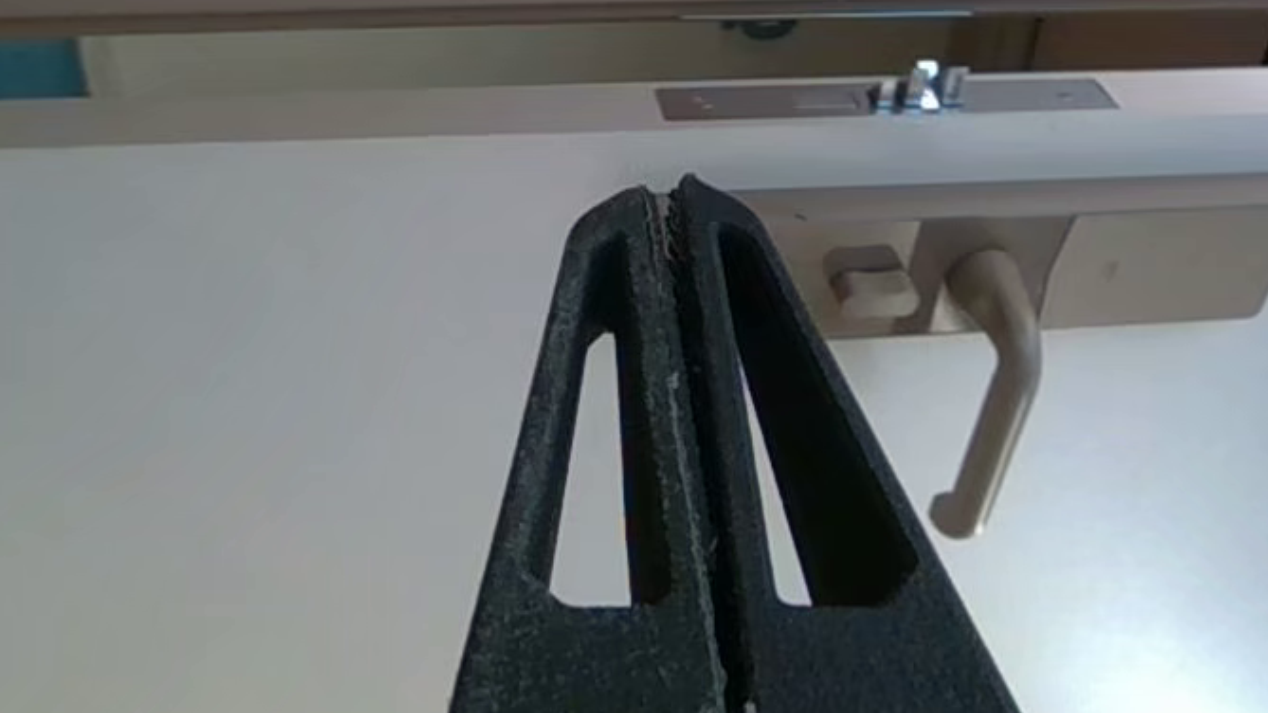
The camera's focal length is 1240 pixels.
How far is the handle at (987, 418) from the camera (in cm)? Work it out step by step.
Real size ~ 13.2 cm
Edge pixels: (979, 532), (1000, 248)
Size in pixels = sqrt((1000 - 979)**2 + (532 - 248)**2) = 285 px
Distance = focal length * real size / size in pixels = 1240 * 13.2 / 285 = 57.4 cm
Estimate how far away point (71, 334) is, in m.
0.539
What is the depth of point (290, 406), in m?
0.578
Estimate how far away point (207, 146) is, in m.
0.500
